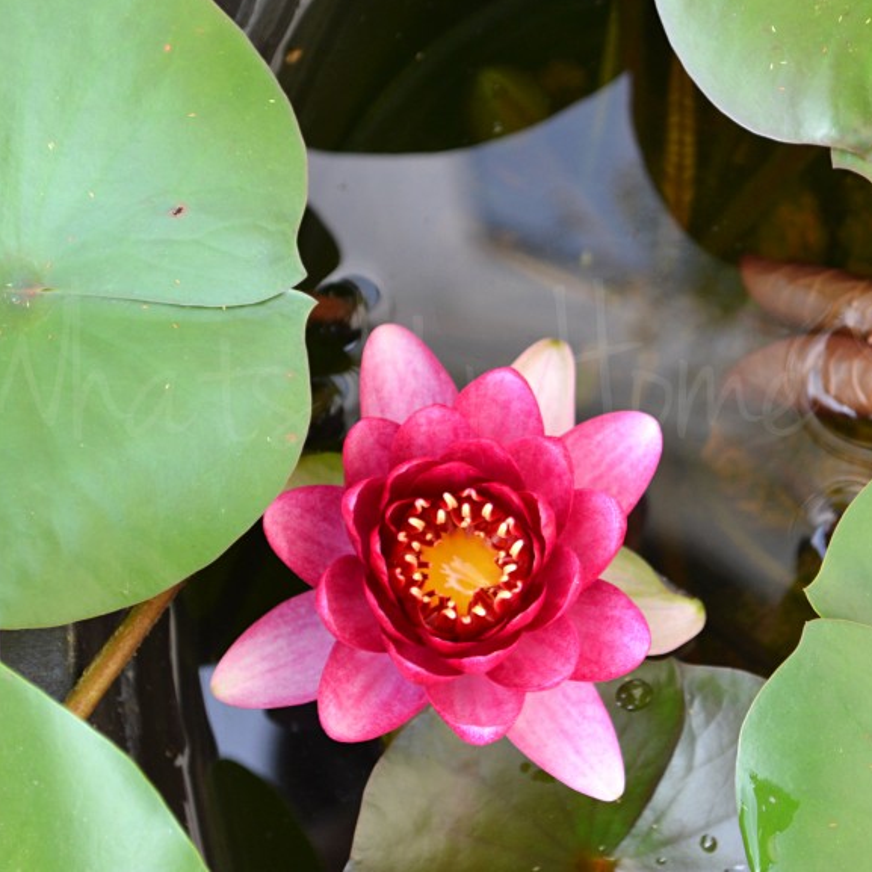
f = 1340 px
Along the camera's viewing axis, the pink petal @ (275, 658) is 337 mm out.
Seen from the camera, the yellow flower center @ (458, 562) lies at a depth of 320 mm.
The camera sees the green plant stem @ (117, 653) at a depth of 350 mm.
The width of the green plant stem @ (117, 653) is 8 mm.
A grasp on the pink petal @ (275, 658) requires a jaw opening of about 24 mm.
